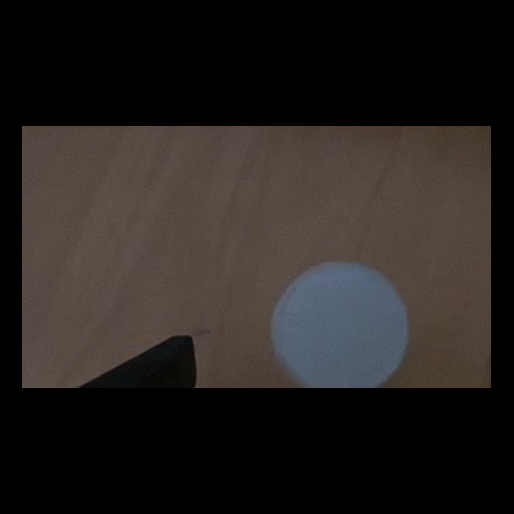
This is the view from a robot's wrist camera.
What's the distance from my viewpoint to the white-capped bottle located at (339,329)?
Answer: 4.0 inches
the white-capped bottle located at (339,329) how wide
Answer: 1.1 inches
